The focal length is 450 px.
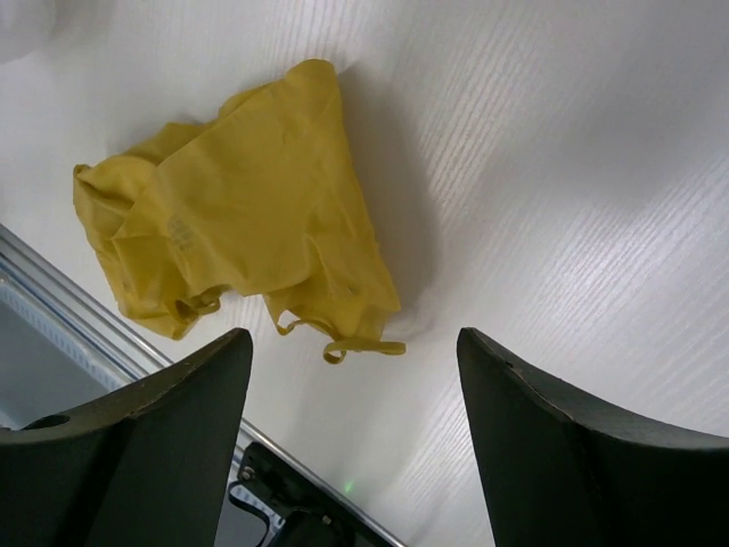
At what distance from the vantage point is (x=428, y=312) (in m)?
0.267

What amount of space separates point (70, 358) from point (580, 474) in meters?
0.632

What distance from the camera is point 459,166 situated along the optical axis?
22.1cm

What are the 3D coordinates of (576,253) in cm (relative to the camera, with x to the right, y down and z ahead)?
(10.1, -1.1, 21.1)

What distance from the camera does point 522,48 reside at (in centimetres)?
18.6

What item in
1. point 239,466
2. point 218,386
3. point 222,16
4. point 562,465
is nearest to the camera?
point 562,465

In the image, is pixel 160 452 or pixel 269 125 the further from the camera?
pixel 269 125

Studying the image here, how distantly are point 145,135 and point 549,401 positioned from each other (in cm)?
32.8

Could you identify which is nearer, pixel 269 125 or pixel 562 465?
pixel 562 465

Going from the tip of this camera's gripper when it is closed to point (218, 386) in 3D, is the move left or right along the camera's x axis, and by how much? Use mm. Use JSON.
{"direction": "left", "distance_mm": 33}

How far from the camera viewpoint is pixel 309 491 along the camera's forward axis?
408mm

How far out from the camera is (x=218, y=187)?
26.1 centimetres

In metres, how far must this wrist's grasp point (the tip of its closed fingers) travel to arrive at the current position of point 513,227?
0.114

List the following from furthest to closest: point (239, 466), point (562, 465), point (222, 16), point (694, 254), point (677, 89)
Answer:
point (239, 466)
point (222, 16)
point (694, 254)
point (677, 89)
point (562, 465)

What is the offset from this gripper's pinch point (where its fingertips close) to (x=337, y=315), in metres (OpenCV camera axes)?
(-0.012, 0.002, 0.108)

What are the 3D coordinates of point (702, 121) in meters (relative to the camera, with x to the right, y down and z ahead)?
(0.129, -0.059, 0.168)

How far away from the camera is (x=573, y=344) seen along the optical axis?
23.2cm

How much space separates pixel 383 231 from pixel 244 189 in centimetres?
8.3

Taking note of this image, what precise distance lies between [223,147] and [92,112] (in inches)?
6.50

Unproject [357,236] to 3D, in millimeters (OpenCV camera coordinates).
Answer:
(-4, -20, 223)

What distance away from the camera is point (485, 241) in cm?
23.1

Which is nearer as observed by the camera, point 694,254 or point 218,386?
point 218,386

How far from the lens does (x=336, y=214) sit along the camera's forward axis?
0.732 ft

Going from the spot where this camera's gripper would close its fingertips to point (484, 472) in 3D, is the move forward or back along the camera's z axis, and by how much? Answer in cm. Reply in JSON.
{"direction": "back", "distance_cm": 3.0}

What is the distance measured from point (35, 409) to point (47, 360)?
174 millimetres

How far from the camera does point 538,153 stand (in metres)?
0.201

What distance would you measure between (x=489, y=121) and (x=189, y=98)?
19.3cm
